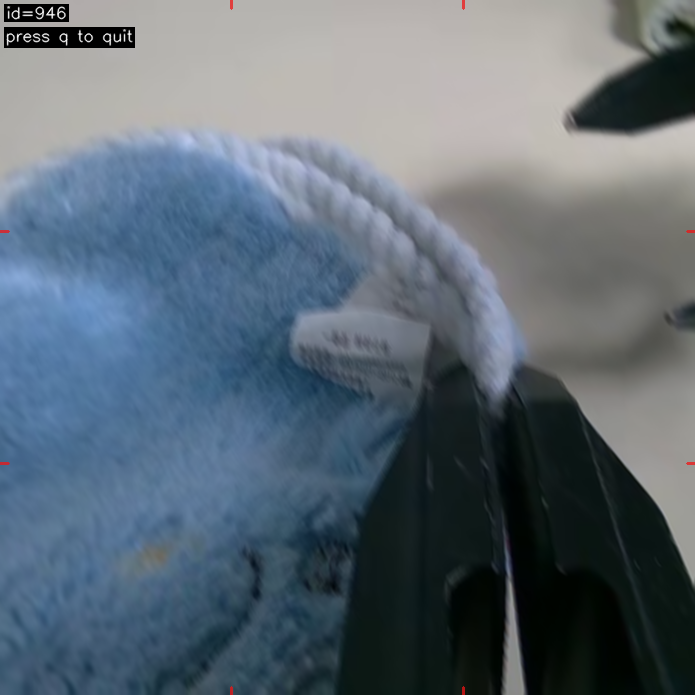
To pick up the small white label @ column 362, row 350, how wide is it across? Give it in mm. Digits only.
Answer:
15
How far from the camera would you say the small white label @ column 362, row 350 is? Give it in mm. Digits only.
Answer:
109
